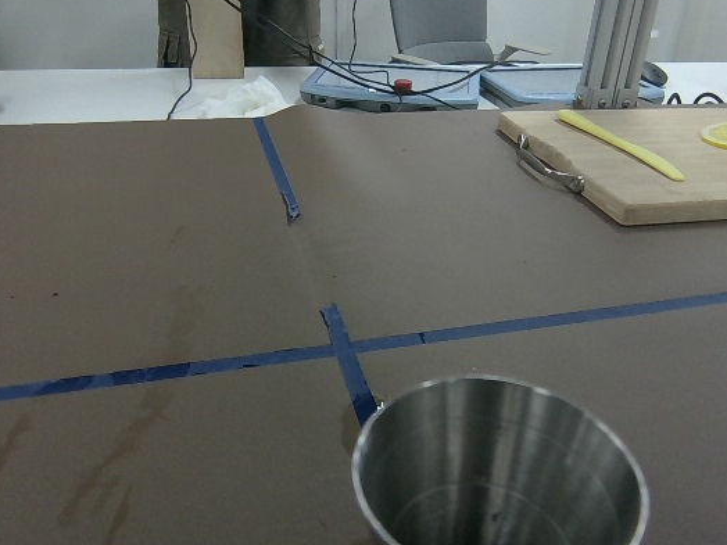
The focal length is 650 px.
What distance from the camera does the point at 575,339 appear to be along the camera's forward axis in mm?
343

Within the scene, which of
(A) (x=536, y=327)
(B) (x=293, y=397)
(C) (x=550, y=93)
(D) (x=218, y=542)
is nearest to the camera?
(D) (x=218, y=542)

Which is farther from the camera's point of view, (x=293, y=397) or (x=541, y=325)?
(x=541, y=325)

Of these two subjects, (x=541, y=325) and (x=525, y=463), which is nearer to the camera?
(x=525, y=463)

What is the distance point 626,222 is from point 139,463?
364 millimetres

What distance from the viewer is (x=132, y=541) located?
22.9cm

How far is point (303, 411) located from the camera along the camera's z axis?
0.949 feet

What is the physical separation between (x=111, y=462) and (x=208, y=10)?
1.057 metres

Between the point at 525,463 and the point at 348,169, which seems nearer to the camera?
the point at 525,463

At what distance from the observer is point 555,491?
0.144 meters

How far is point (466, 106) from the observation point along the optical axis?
1038 mm

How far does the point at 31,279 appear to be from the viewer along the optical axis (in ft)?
1.245

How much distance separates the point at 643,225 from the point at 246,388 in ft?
1.060

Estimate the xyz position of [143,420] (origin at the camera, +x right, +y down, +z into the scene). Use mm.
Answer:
(-94, 64, 281)

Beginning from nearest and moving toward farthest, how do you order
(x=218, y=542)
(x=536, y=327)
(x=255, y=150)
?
(x=218, y=542)
(x=536, y=327)
(x=255, y=150)

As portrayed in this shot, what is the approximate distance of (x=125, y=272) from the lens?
390 mm

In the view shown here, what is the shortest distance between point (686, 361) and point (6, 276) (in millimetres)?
380

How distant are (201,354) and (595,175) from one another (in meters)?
0.343

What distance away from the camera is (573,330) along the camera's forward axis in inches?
13.75

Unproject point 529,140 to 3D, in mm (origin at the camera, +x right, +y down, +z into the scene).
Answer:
(154, -123, 593)

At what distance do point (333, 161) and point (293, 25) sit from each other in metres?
1.101

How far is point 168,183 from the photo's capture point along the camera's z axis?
0.511 metres

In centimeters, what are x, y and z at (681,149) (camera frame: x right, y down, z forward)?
(28.8, -11.2, 57.1)
